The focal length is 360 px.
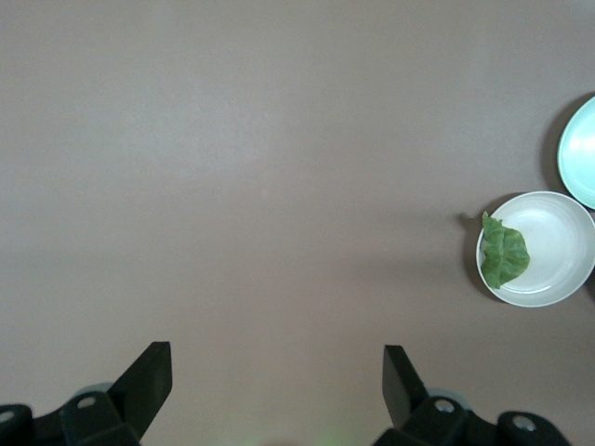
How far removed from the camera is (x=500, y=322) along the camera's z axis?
2.115 feet

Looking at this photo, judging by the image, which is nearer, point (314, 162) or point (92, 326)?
point (314, 162)

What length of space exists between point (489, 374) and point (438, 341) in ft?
0.38

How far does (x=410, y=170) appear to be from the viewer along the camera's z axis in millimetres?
609

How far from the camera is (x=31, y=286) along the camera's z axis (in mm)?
676

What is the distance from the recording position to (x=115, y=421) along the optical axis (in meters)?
0.09

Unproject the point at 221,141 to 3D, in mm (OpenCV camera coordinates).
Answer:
(-135, -146, 615)

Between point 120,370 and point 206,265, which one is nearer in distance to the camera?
point 206,265

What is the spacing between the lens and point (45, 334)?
2.266 ft

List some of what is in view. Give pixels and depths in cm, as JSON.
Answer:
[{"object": "lettuce", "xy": [505, 253], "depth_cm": 60.7}]

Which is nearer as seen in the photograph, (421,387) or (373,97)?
(421,387)

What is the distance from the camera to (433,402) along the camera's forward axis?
0.351ft

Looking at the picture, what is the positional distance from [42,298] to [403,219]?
0.69 m

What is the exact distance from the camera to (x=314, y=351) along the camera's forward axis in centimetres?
67.1

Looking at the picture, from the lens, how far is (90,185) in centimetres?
63.8

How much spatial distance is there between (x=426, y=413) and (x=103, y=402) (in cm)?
9.4

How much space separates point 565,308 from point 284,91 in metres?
0.62

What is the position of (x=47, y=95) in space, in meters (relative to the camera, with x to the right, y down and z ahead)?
(-0.435, -0.227, 0.615)
